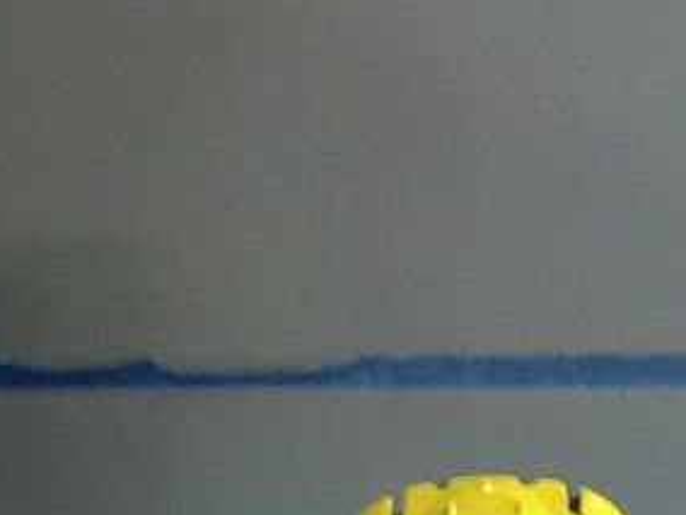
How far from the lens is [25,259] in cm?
33.0

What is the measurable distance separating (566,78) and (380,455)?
0.123 metres

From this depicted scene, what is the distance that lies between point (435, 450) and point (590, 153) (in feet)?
0.323

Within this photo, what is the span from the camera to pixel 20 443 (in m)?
0.333

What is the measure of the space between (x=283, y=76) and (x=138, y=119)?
0.044 metres

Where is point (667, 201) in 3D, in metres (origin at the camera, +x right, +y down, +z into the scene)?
(0.095, -0.016, 0.324)

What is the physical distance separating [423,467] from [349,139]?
0.325 feet

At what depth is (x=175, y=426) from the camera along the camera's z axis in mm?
331

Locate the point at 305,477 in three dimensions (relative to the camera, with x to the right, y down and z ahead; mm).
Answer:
(-11, 65, 330)

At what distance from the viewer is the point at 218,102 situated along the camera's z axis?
0.327 meters

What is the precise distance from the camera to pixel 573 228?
1.065 feet

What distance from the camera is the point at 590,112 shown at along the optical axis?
323mm

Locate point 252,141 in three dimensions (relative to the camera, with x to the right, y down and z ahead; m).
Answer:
(-0.026, -0.034, 0.327)

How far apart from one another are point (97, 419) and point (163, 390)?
0.068 feet

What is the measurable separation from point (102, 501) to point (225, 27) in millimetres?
143

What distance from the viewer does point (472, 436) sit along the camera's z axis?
0.328 metres

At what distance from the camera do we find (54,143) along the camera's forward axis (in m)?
0.329

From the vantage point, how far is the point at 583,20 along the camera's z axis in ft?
1.057
